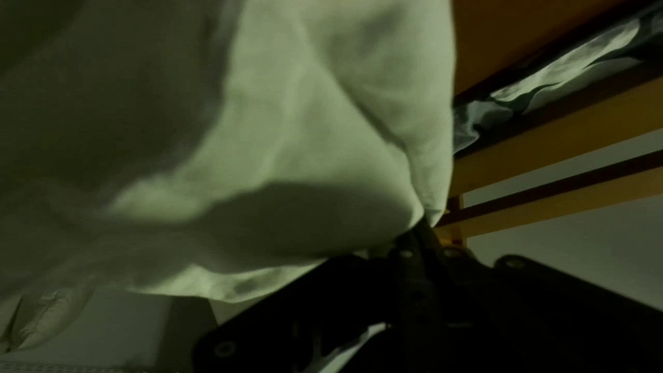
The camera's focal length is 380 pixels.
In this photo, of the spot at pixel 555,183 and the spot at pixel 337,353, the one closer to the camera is the spot at pixel 337,353.
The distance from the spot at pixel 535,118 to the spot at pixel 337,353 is 12.2 inches.
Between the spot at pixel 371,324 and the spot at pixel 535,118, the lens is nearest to the spot at pixel 371,324.
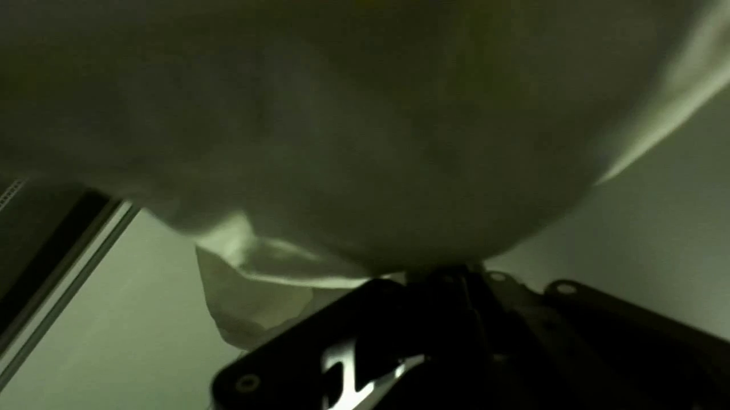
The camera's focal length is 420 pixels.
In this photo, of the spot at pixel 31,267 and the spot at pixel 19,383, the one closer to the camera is the spot at pixel 19,383.
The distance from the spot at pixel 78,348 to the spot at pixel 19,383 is 5.5 inches.
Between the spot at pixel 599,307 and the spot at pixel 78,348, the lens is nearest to the spot at pixel 599,307.
